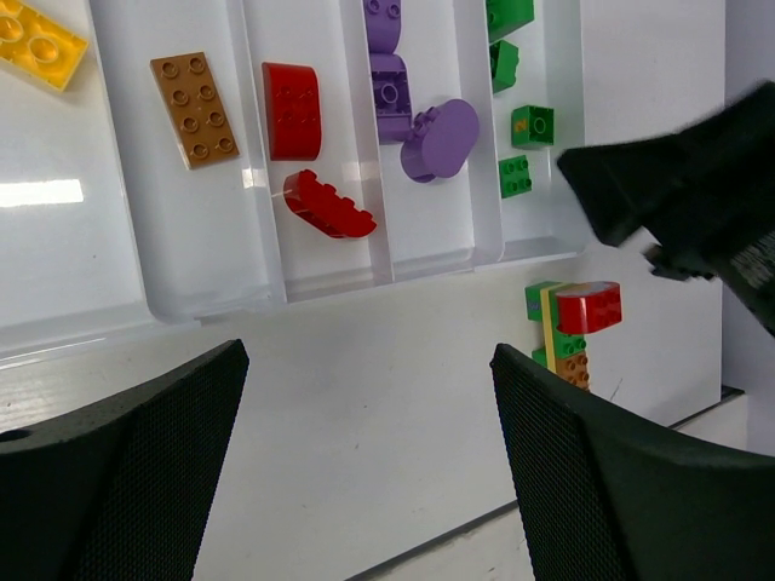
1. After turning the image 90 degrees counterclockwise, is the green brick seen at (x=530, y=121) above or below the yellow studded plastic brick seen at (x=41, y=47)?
above
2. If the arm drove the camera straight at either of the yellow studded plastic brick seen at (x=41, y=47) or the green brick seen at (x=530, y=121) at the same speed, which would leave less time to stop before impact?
the yellow studded plastic brick
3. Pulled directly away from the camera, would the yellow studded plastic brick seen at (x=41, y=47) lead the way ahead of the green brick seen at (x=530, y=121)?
no
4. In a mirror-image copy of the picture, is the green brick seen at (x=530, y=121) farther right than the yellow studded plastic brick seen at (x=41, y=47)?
no
